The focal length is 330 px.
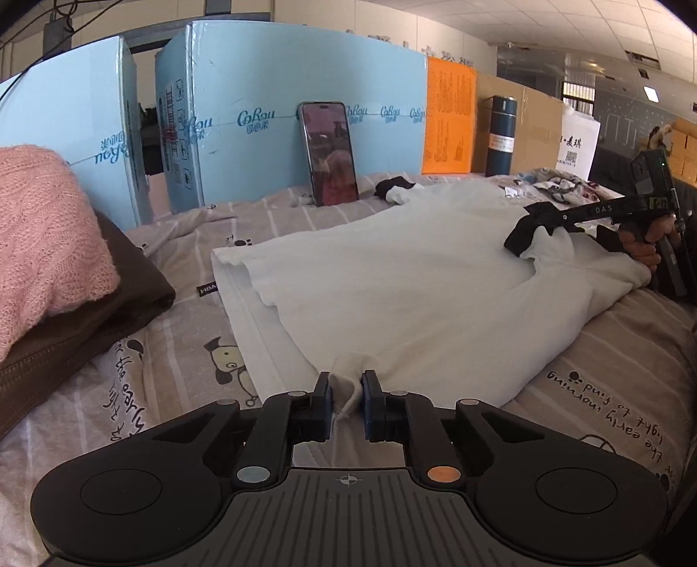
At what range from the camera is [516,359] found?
0.544ft

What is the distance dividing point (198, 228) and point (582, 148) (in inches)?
48.78

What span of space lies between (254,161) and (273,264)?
0.183 metres

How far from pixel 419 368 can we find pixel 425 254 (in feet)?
0.510

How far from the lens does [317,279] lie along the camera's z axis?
26.0 centimetres

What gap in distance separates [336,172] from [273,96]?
13.9 centimetres

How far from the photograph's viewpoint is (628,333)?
0.650ft

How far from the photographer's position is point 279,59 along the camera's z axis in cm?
32.4

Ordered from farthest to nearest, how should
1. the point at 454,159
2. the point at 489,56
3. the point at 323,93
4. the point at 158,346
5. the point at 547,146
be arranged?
the point at 489,56
the point at 547,146
the point at 454,159
the point at 323,93
the point at 158,346

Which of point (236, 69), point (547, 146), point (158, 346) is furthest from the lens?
point (547, 146)

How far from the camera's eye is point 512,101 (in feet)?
1.988

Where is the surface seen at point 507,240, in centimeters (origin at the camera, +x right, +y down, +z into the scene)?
(16.4, -6.3, 30.8)

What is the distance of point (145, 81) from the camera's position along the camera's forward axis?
2410mm

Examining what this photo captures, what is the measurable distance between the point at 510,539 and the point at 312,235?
1.051ft

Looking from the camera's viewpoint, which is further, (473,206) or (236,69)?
(473,206)

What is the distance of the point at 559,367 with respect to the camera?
0.181m

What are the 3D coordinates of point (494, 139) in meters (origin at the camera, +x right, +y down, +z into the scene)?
(0.355, -0.395, 0.678)

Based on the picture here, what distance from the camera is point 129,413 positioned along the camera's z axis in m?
0.132

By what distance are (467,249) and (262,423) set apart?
0.280 m

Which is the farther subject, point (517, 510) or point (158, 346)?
point (158, 346)

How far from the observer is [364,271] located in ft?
0.883

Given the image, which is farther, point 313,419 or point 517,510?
point 313,419

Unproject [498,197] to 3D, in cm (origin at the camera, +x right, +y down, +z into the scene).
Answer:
(22.6, -15.7, 44.5)
